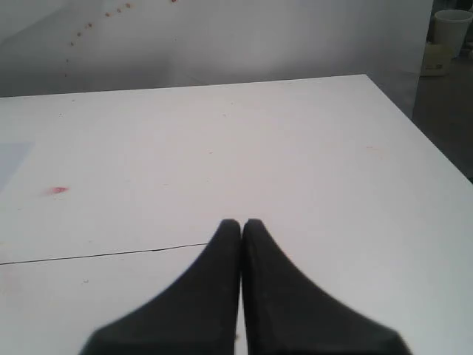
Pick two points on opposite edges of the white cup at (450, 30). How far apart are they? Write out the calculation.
Real size ≈ 23.1 cm
Endpoints: (435, 24), (465, 36)
Apparent size = √((465 - 435)² + (36 - 24)²) = 32 px
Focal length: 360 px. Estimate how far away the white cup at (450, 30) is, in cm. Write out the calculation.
Depth = focal length · real size / apparent size = 360 · 23.1 / 32 = 259.9 cm
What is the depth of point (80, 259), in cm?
34.6
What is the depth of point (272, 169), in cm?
45.5
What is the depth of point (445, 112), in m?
2.192
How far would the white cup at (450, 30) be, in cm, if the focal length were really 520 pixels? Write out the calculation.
Depth = focal length · real size / apparent size = 520 · 23.1 / 32 = 375.4 cm
